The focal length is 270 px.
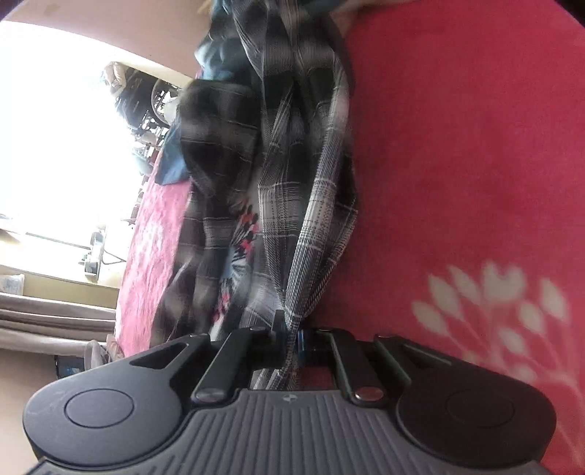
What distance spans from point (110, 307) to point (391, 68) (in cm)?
194.6

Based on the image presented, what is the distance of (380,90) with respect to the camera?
15.6 centimetres

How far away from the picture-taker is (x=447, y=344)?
0.106 meters

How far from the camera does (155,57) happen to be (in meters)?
1.087

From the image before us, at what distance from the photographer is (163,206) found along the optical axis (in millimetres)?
441

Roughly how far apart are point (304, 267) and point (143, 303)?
1.472 feet

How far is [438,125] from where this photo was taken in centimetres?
12.4

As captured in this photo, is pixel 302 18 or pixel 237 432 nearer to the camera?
pixel 237 432

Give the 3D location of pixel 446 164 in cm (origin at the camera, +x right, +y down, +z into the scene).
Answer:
(8.2, -4.6, 12.0)

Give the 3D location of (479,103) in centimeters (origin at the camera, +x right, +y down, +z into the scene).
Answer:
(10.4, -8.2, 10.6)

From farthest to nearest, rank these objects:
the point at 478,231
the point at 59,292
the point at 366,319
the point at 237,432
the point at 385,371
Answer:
1. the point at 59,292
2. the point at 366,319
3. the point at 478,231
4. the point at 385,371
5. the point at 237,432

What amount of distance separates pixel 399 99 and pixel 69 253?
252.2cm

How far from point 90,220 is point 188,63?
5.524 feet

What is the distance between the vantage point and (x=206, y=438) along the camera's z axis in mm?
43

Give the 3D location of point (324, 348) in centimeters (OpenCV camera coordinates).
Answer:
(1.2, 3.4, 9.1)

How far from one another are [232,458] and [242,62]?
274mm

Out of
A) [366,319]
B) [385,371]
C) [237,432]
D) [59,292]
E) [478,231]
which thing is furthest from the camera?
[59,292]

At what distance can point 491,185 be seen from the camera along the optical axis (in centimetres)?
10.1

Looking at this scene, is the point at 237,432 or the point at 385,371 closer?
the point at 237,432

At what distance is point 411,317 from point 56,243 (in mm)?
2705

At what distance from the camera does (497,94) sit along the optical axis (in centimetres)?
9.7

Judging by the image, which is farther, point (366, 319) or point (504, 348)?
point (366, 319)

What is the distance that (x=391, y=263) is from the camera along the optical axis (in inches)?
5.38
